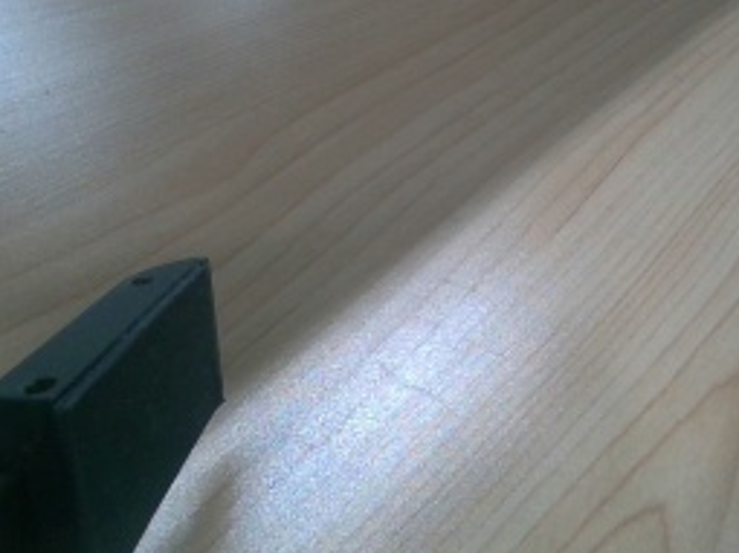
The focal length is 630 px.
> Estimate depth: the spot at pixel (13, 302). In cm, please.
13.5 centimeters.
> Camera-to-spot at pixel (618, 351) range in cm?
13.8 centimeters.
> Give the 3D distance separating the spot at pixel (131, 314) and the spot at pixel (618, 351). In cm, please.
10.5 centimeters.
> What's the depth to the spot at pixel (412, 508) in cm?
11.5 centimeters.
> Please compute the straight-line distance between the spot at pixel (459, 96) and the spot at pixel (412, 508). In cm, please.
12.5 centimeters.
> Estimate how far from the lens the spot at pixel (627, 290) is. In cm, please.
14.8 centimeters.
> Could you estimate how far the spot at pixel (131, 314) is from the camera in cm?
7.5 centimeters.
